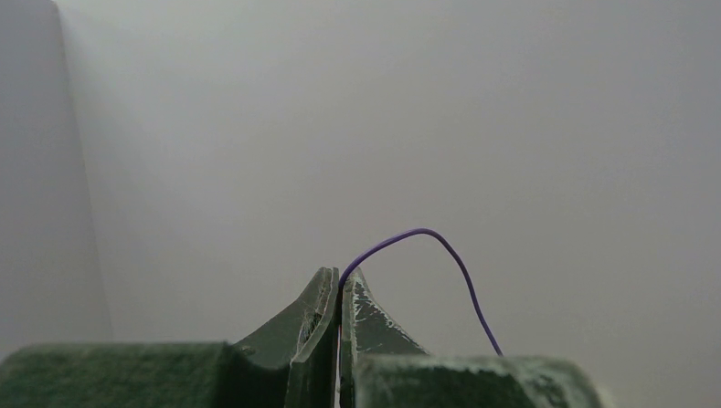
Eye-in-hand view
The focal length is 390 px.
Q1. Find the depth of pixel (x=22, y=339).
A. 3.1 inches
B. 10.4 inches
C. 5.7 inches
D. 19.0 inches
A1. D

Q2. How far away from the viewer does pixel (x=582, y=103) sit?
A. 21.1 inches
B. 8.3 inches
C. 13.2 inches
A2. A

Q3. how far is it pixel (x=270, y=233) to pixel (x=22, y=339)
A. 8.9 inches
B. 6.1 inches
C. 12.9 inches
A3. C

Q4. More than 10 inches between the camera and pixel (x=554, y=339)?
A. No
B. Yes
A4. B

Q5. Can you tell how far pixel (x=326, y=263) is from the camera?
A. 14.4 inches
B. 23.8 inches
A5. B

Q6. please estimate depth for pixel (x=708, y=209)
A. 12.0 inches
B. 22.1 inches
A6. B

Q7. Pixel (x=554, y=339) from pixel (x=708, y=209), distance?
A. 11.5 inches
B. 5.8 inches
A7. A

